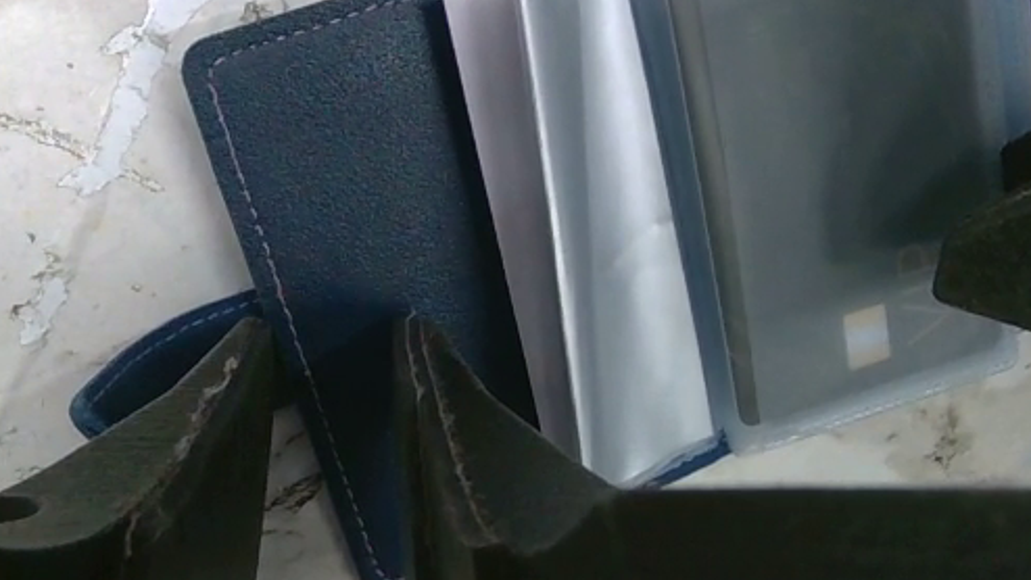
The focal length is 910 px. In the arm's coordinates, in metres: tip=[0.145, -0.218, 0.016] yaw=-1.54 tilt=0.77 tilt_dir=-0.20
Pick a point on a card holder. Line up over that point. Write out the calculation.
Card holder: pixel (332, 90)
Spot straight below the gripper: (332, 332)
Offset right in the picture ≈ 0.000 m
Offset up in the picture ≈ 0.041 m
Picture right, in the arm's axes = (cos(yaw), sin(yaw)) = (cos(-1.54), sin(-1.54)) = (0.031, -1.000)
Picture up, in the arm's axes = (-sin(yaw), cos(yaw)) = (1.000, 0.031)
Move = offset right × picture right + offset up × picture up = 0.000 × (0.031, -1.000) + 0.041 × (1.000, 0.031) = (0.041, 0.001) m
Goal = tip + move = (0.145, -0.218) + (0.041, 0.001) = (0.186, -0.217) m
Distance to move = √(0.041² + 0.001²) = 0.041 m
Lined up to begin with (within 0.02 m)? 0.041 ≥ 0.02, so no
